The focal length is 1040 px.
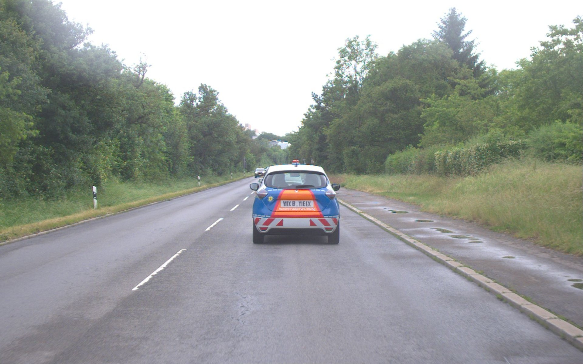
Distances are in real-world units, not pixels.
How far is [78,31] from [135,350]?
3806 cm

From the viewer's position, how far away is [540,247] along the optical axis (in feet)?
58.5

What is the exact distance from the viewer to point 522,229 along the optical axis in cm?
2061

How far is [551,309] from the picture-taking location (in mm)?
10607

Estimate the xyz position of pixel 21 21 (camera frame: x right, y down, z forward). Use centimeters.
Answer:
(-1029, -598, 3993)

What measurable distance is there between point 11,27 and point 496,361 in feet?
108

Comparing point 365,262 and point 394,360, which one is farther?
point 365,262

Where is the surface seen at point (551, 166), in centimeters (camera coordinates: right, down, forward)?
(936, -44, 3722)

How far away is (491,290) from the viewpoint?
12730 mm

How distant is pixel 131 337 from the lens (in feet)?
30.4

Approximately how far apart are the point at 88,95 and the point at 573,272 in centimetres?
3330

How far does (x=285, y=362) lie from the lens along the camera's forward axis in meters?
8.21

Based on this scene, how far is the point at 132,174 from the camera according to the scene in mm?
65843

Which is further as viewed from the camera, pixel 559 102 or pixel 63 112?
pixel 559 102

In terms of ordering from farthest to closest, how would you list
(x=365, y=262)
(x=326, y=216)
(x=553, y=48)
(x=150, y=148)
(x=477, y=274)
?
(x=150, y=148), (x=553, y=48), (x=326, y=216), (x=365, y=262), (x=477, y=274)

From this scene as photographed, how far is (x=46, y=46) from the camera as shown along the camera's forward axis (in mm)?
40023

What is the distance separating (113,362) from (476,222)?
1781 cm

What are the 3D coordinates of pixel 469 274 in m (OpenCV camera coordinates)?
(2.50, 1.34, 14.50)

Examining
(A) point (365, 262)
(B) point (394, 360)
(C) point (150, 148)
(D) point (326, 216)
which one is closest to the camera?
(B) point (394, 360)

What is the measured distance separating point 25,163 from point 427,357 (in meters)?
34.0

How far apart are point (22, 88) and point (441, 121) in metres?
39.1

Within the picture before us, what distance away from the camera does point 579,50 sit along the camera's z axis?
50.4 meters

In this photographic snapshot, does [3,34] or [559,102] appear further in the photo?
[559,102]
